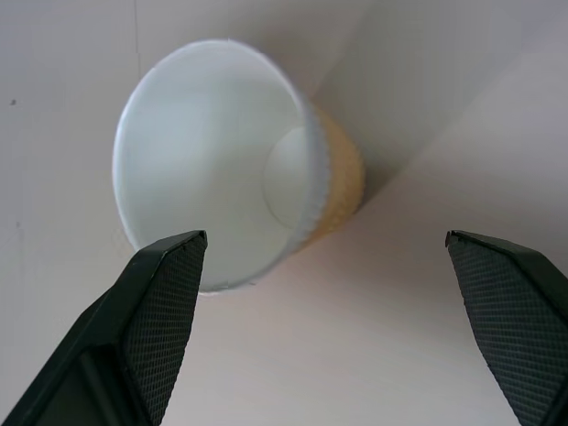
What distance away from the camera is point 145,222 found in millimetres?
139

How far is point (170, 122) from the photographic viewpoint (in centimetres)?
13.8

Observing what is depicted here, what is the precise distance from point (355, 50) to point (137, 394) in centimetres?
16.6

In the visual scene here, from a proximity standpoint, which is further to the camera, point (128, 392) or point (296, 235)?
point (296, 235)

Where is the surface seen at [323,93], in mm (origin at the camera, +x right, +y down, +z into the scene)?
(20, -60, 183)

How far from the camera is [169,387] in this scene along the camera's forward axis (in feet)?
0.245

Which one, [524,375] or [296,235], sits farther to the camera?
[296,235]

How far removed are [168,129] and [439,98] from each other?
11.5cm

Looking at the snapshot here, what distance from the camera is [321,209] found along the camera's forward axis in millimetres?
109

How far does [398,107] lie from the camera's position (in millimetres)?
165

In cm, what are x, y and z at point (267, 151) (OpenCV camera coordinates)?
(-0.9, -3.1, 18.5)

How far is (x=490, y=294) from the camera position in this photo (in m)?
0.082

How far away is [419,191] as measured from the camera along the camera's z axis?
16.2 centimetres

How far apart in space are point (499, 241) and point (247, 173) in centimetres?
11.8

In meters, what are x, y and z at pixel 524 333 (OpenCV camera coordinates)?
(0.048, 0.024, 0.070)

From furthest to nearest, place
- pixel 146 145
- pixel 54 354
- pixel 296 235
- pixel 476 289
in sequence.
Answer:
pixel 146 145 > pixel 296 235 > pixel 476 289 > pixel 54 354

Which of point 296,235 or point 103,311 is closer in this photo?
point 103,311

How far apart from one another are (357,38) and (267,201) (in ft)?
0.298

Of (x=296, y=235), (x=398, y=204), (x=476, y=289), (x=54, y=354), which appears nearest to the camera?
(x=54, y=354)

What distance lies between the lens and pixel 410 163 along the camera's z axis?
163 millimetres

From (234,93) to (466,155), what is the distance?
10.0 centimetres

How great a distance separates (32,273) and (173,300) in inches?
13.84

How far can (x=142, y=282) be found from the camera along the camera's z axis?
0.068 meters
